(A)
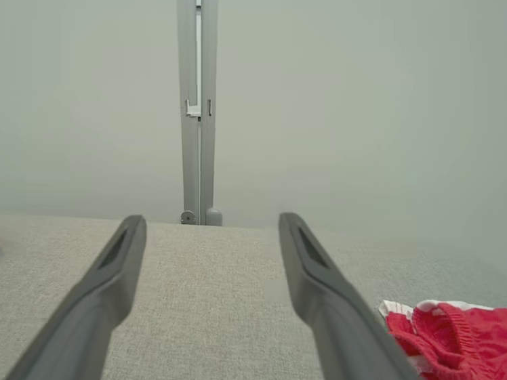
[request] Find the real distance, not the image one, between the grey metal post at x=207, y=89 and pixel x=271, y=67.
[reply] 138 mm
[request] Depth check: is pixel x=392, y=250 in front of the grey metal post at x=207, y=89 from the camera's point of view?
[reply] yes
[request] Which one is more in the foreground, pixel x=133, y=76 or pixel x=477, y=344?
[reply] pixel x=477, y=344
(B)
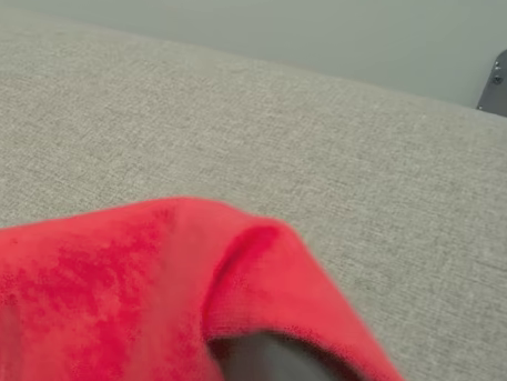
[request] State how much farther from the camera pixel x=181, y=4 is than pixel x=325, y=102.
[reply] 348 mm
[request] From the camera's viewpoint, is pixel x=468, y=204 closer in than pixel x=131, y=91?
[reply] yes
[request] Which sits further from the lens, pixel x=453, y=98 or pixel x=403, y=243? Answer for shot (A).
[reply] pixel x=453, y=98
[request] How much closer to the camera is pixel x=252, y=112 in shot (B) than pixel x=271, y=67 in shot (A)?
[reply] 408 mm
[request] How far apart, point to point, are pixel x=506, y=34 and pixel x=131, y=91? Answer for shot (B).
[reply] 398 mm
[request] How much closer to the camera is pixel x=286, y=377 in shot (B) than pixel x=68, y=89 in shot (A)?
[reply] 606 mm
